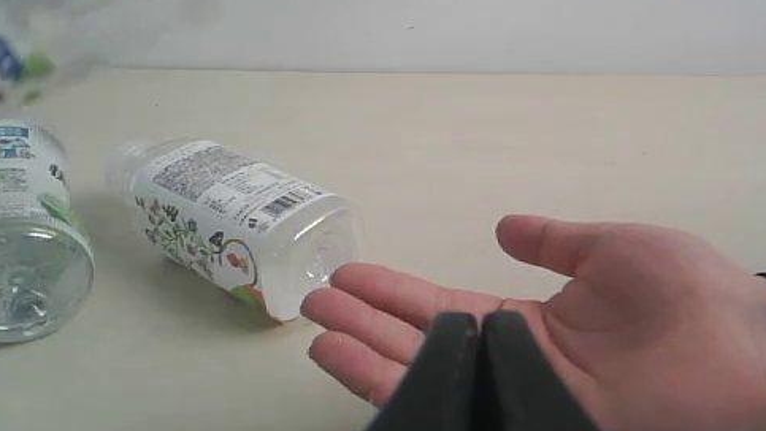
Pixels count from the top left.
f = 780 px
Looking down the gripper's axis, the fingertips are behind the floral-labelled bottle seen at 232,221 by 24.4 centimeters.
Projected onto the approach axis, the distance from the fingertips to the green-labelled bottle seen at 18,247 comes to 24.6 centimeters.
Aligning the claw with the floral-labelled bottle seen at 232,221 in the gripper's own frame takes 11.6 centimeters left and 9.1 centimeters down.
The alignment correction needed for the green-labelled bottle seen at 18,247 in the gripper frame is 22.1 centimeters left and 10.5 centimeters down.
